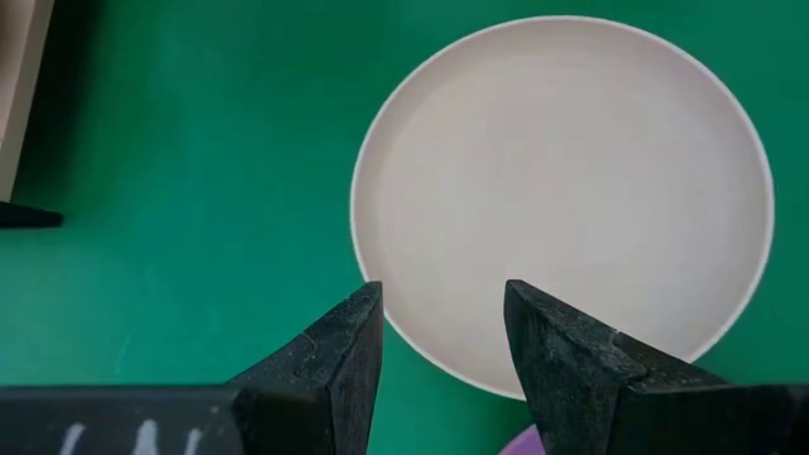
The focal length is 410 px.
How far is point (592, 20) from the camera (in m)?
0.214
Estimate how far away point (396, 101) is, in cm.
22.8
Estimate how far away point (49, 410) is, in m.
0.035
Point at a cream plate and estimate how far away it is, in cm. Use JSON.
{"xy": [570, 190], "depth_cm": 22.1}
